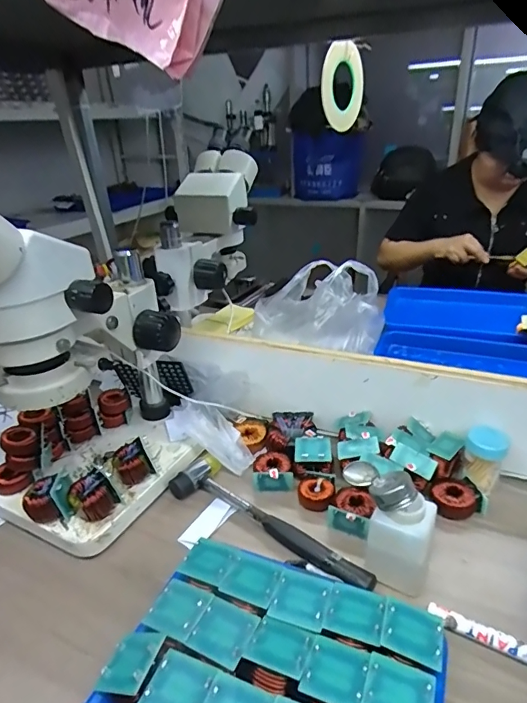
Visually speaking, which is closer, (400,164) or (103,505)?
(103,505)

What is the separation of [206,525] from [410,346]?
575mm

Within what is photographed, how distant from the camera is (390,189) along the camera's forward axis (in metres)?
1.944

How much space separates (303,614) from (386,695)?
0.275 ft

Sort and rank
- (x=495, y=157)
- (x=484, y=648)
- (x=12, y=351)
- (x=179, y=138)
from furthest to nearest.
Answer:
(x=179, y=138) → (x=495, y=157) → (x=12, y=351) → (x=484, y=648)

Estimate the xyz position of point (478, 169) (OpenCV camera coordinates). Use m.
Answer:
(0.556, -0.467, 1.183)

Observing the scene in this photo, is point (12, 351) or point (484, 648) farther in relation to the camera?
point (12, 351)

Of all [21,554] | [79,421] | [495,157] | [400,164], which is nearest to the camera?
[21,554]

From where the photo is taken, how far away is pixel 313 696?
311mm

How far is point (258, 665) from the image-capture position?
0.331 metres

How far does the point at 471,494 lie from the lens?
51.0 centimetres

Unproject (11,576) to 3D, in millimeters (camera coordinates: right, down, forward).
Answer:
(-269, 241, 472)

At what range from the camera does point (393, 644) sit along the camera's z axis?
33.6 cm

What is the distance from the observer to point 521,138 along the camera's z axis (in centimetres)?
98.2

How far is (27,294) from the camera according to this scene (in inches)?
16.19

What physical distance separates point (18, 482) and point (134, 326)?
0.775ft

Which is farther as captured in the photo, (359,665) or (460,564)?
(460,564)

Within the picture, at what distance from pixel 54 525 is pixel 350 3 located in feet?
2.992

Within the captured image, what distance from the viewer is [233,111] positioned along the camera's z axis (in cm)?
224.8

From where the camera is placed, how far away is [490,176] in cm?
115.3

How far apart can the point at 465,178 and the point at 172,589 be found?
124.2 cm

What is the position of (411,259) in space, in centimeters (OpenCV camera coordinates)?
(41.2, -25.5, 126.5)

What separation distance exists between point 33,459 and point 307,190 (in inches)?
71.45
